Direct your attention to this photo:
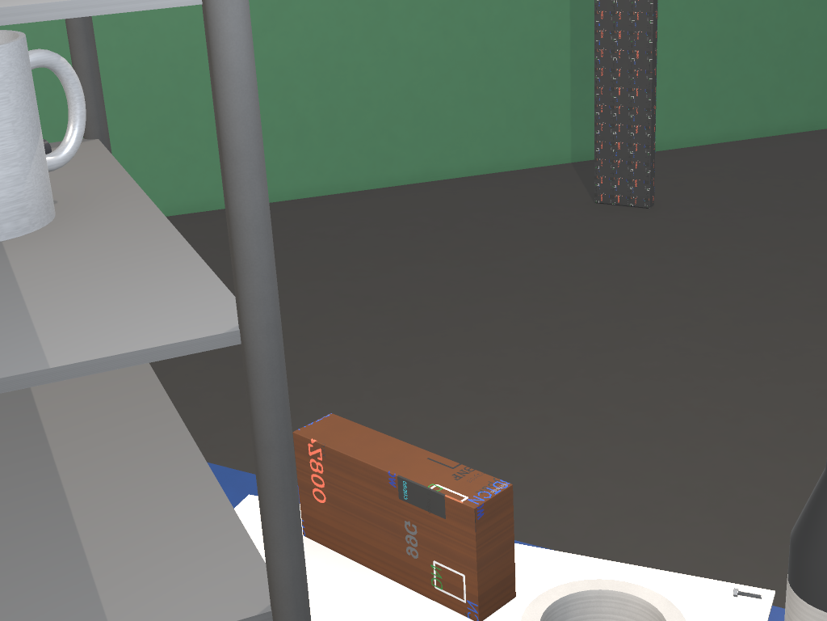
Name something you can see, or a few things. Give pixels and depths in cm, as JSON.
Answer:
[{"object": "box", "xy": [408, 514], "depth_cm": 79.8}]

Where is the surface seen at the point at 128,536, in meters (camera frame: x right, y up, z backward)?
(-0.146, -0.115, -0.628)

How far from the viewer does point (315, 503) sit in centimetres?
86.7

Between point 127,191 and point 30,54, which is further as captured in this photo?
point 127,191

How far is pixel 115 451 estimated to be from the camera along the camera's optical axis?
71.6cm

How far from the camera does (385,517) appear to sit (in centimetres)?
81.6

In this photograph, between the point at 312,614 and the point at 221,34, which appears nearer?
the point at 221,34

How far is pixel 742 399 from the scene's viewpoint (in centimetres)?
251.3

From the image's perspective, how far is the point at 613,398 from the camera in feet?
8.361

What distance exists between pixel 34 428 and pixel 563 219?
9.989ft

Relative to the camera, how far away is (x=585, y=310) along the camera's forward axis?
9.862ft

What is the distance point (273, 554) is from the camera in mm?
545

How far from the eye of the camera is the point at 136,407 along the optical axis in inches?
30.30

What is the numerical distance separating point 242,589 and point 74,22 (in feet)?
1.421

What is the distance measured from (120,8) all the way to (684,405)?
7.128 ft

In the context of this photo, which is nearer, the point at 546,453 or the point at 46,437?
the point at 46,437

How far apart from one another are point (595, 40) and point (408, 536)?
3.046 meters

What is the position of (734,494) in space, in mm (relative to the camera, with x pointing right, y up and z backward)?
(565, -323, -2166)
